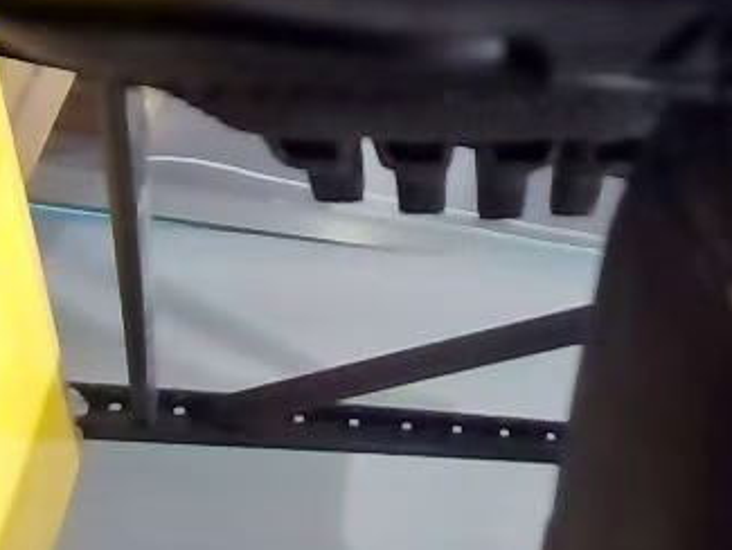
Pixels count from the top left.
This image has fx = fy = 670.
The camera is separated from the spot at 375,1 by 5.0 cm.
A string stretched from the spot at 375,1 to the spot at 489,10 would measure 0.9 cm.
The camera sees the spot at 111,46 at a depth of 5.9 cm.
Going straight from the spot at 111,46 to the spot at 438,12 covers 2.7 cm.
